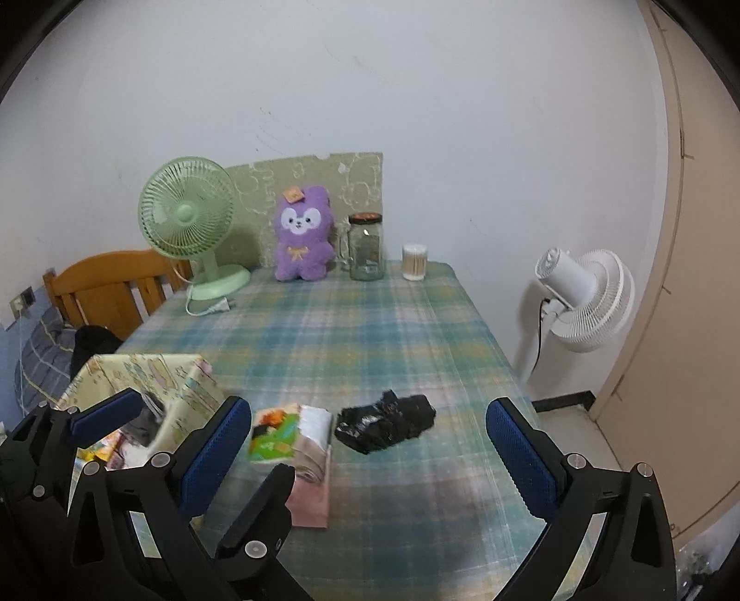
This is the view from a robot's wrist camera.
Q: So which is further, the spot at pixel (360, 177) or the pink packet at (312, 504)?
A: The spot at pixel (360, 177)
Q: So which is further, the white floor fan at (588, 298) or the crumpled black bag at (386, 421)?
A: The white floor fan
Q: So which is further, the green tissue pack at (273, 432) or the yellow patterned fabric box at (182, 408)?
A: The green tissue pack
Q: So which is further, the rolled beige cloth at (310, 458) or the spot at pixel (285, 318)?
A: The spot at pixel (285, 318)
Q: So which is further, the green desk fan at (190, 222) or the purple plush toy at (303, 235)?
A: The purple plush toy
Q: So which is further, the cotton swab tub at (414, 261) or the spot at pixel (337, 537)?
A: The cotton swab tub at (414, 261)
